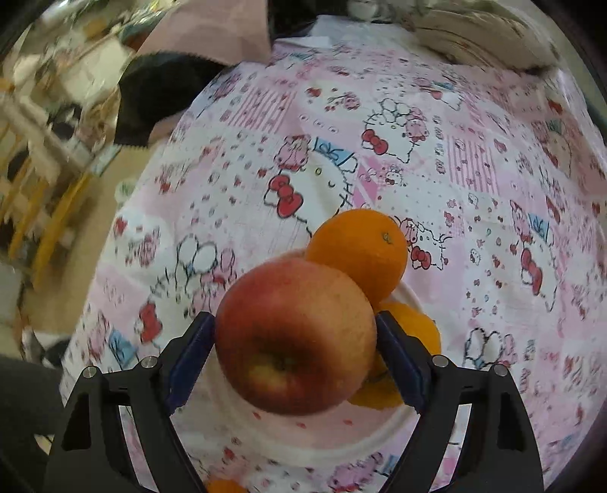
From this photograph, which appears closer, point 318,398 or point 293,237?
point 318,398

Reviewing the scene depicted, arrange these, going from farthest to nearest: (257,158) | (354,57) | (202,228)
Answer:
(354,57) → (257,158) → (202,228)

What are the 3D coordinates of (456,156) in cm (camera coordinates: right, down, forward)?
(23.4, -13.8, 25.6)

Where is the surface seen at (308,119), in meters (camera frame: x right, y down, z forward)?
(0.020, -0.190, 0.298)

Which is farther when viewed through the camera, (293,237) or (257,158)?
(257,158)

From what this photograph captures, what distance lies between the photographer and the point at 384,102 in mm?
302

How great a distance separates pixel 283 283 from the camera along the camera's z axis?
0.290 feet

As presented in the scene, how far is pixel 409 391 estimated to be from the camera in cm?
6.7

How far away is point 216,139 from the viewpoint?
0.297 meters

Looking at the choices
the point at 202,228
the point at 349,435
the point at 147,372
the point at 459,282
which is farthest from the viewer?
the point at 202,228

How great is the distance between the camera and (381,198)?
244 mm

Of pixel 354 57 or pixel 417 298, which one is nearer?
pixel 417 298

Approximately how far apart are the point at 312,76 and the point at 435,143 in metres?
0.247

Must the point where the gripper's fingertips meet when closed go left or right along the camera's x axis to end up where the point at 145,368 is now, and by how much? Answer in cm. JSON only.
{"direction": "left", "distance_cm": 5.8}

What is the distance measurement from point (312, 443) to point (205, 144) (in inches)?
15.04

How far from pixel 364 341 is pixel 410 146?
0.292 m

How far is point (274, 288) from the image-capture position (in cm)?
8.8

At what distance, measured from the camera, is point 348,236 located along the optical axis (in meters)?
0.135

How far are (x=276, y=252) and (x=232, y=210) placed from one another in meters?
0.073

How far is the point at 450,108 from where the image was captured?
28.6 centimetres

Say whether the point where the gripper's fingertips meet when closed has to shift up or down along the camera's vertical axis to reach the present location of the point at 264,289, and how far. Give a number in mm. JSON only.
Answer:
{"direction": "up", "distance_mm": 22}

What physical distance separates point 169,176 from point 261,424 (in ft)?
1.065

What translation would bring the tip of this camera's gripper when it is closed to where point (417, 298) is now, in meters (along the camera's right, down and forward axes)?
(0.109, 0.004, 0.055)

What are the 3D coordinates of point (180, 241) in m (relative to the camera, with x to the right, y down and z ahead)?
(-0.130, -0.012, 0.245)

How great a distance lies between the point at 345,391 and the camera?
0.084 metres

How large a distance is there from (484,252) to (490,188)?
0.099 m

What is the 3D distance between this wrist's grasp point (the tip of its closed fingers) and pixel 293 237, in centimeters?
11.9
